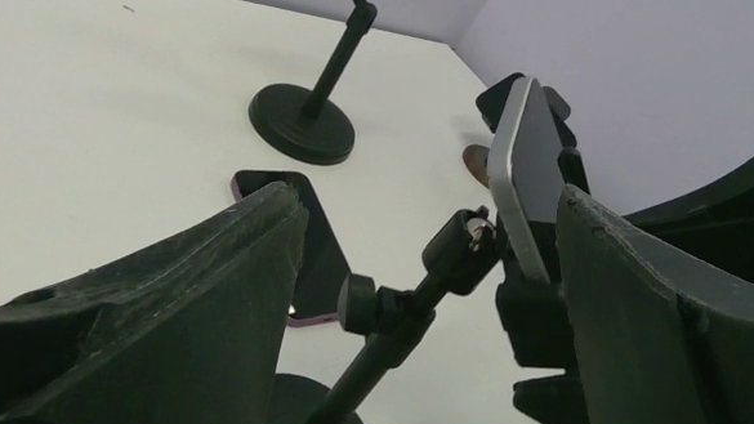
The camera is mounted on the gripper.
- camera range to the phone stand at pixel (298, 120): 560 millimetres.
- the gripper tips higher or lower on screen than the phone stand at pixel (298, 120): Lower.
